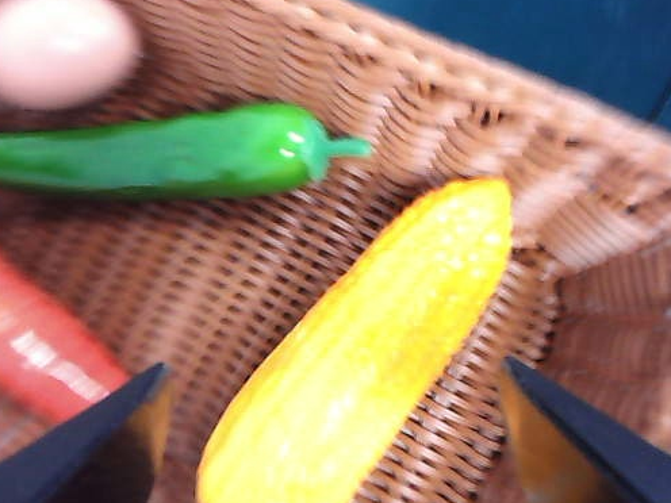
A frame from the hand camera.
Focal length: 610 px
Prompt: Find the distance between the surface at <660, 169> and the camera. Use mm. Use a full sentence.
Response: From the lens, the surface at <660, 169> is about 171 millimetres away.

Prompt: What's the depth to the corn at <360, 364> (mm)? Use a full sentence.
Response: The corn at <360, 364> sits 185 millimetres from the camera.

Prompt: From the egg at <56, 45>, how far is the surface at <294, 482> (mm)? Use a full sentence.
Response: The actual distance between the egg at <56, 45> and the surface at <294, 482> is close to 172 millimetres.

